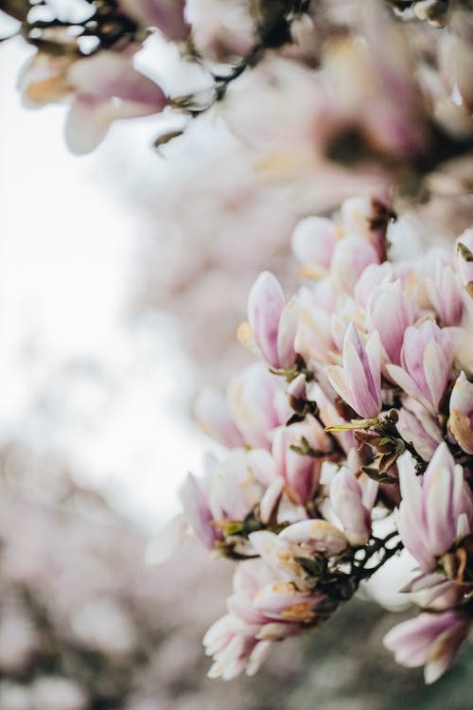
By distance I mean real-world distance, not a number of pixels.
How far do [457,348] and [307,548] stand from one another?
0.55ft

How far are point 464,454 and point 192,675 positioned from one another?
2663 mm

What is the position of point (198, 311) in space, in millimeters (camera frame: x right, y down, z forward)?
(-192, -216, 3803)

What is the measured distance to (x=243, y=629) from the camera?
53cm

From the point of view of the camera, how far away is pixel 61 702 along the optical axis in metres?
2.19

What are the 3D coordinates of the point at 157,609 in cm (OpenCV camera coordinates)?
(-32, 103, 308)

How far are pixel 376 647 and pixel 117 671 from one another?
0.91 m

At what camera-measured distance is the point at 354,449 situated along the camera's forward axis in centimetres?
52

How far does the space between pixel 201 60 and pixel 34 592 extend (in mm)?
2643

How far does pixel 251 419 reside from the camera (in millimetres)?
586

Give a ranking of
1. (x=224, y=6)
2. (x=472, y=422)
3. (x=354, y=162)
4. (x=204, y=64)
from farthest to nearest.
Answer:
1. (x=224, y=6)
2. (x=204, y=64)
3. (x=472, y=422)
4. (x=354, y=162)

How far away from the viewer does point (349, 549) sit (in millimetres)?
510

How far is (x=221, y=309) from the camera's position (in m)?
3.66

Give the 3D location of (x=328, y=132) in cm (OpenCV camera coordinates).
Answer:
(3, -8, 27)

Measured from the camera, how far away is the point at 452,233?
3.71 feet

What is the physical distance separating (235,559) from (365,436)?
0.56 feet

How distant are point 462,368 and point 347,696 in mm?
2297

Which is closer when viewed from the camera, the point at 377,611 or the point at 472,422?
the point at 472,422

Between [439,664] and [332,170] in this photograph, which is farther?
[439,664]

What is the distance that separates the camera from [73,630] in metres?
2.56

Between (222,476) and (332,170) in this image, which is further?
(222,476)

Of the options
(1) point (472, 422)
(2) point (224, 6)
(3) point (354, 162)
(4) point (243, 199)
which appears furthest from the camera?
(4) point (243, 199)

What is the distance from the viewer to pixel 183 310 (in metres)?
3.93
